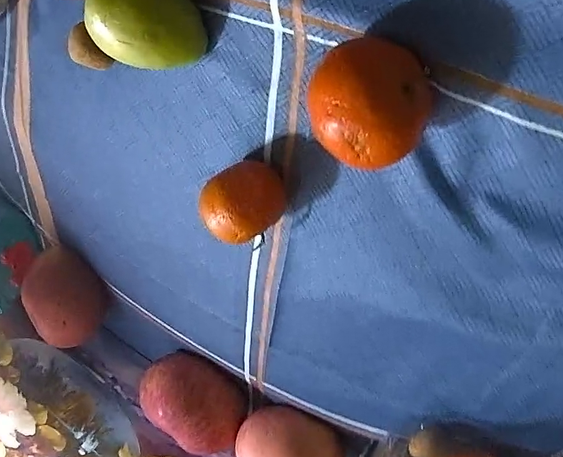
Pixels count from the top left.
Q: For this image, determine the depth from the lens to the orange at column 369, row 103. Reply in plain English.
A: The z-distance from the camera to the orange at column 369, row 103 is 11.4 centimetres.
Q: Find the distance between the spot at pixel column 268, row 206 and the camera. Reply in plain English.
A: From the lens, the spot at pixel column 268, row 206 is about 17.2 centimetres away.
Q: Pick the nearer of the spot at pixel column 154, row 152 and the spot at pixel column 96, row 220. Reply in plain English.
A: In this photo, of the spot at pixel column 154, row 152 and the spot at pixel column 96, row 220, the one closer to the camera is the spot at pixel column 154, row 152.
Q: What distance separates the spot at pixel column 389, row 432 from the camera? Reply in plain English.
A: The z-distance from the camera to the spot at pixel column 389, row 432 is 25.9 centimetres.
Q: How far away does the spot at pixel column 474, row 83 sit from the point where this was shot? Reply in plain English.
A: From the lens, the spot at pixel column 474, row 83 is about 12.3 centimetres away.
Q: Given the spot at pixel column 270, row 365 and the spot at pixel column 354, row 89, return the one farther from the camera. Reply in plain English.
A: Comparing the spot at pixel column 354, row 89 and the spot at pixel column 270, row 365, the more distant object is the spot at pixel column 270, row 365.
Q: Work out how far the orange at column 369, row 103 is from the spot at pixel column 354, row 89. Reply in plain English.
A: Going straight from the orange at column 369, row 103 to the spot at pixel column 354, row 89 covers 0.6 centimetres.
